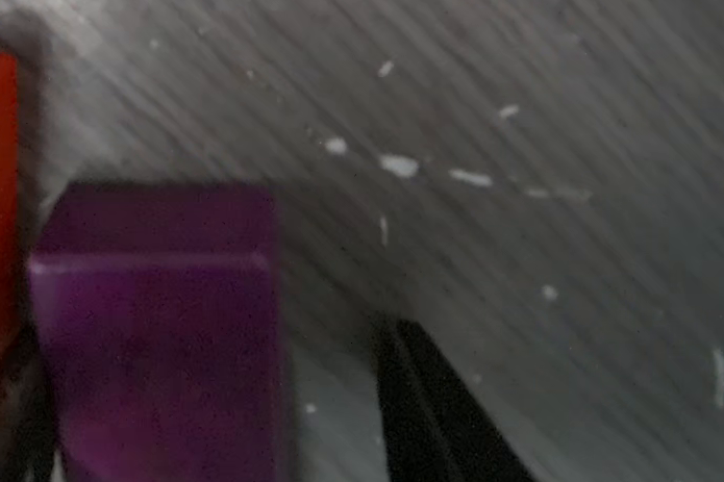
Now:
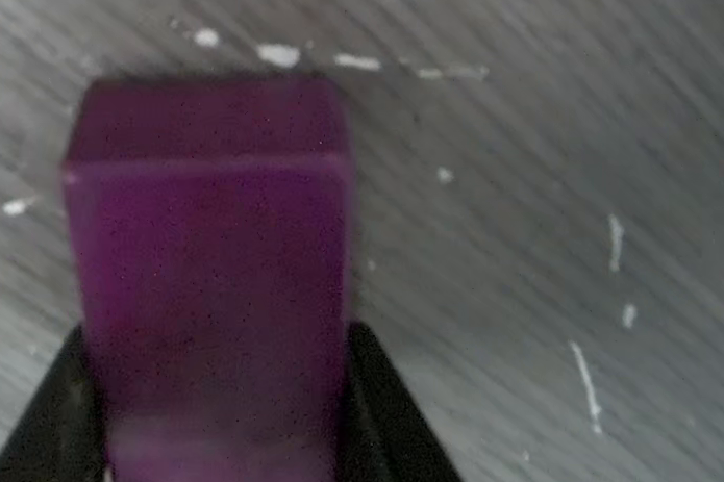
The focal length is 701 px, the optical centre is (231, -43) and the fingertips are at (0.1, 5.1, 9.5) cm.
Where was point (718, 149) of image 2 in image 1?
out of view
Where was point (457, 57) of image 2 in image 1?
[563, 179]
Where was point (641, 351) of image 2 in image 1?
out of view
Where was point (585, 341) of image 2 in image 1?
out of view
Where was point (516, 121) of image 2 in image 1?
[619, 245]
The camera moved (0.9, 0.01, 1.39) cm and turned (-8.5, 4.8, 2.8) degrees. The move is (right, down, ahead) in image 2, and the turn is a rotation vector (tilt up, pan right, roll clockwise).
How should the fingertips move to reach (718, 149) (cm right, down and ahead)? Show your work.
In image 1: out of view, so can't triangulate
Depth by eye ≈ 8.1 cm
Right of the camera = (x - centre x) * depth / focal length = (718 - 231) * 8.1 / 701 = 5.6 cm
Down from the camera = (y - centre y) * depth / focal length = (149 - (-43)) * 8.1 / 701 = 2.2 cm
Offset = (right, down, depth) - fingertips = (5.6, 2.2, 8.1) - (0.1, 5.1, 9.5) = (5.5, -2.9, -1.4) cm
Would closing now pinch that exact spot? no
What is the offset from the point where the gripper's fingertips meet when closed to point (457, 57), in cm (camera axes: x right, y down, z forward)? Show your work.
In image 1: (563, 179)
Lens distortion: small
Without the rotation = (563, 179) rotated by (8.5, -4.8, -2.8) degrees = (491, 50)
Shift in x = 491 - 457 = 34 px
Pixels from centre = 491 - 231 = 260 px
Depth = (focal length * move right - pixels from centre * move ahead) / shift = (701 * 0.9 - 260 * 1.39) / 34 = (630.9 - 361.4) / 34 = 269.5 / 34 = 7.9 cm
Right of the camera = (x - centre x) * depth / focal length = (457 - 231) * 7.9 / 701 = 2.5 cm
Down from the camera = (y - centre y) * depth / focal length = (57 - (-43)) * 7.9 / 701 = 1.1 cm
Offset = (right, down, depth) - fingertips = (2.5, 1.1, 7.9) - (0.1, 5.1, 9.5) = (2.4, -4.0, -1.6) cm
Would closing now pinch that exact spot? no
